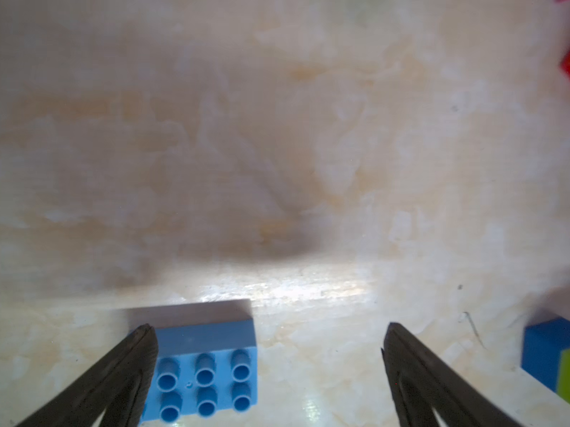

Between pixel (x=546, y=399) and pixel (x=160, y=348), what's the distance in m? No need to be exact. 0.28 m
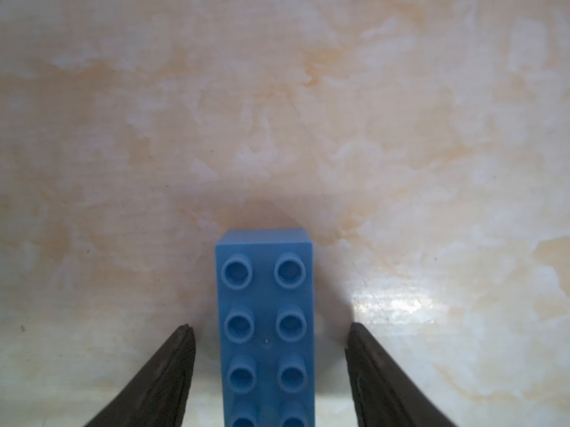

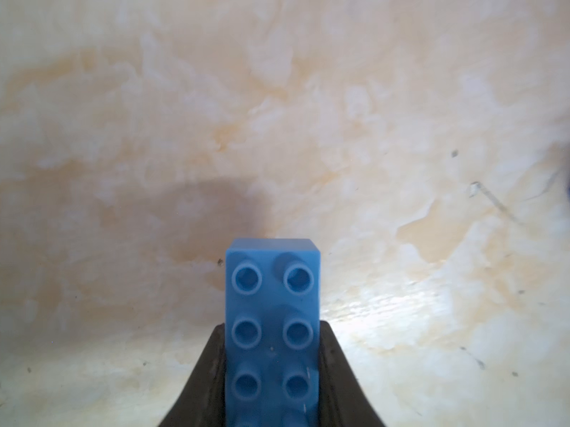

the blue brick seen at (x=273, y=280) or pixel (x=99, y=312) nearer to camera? the blue brick seen at (x=273, y=280)
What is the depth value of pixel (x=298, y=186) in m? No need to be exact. 0.13 m
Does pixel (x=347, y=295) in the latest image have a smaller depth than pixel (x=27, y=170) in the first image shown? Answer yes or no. no
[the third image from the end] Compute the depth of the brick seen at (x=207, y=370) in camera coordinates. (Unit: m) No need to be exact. 0.11 m
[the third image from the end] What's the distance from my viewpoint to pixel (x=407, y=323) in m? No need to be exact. 0.16 m
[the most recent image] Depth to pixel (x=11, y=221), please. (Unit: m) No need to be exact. 0.12 m
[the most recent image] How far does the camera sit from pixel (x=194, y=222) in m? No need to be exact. 0.13 m
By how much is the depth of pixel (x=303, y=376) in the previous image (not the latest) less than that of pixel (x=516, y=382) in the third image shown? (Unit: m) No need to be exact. 0.07 m
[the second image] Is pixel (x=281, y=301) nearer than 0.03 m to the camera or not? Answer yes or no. no
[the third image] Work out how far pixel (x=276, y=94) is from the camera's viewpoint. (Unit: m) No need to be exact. 0.13 m
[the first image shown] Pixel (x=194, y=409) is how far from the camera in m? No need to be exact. 0.12 m
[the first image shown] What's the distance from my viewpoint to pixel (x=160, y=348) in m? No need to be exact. 0.11 m
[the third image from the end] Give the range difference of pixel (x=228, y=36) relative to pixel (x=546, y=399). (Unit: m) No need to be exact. -0.10 m
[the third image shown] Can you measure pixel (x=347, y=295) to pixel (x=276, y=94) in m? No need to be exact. 0.11 m
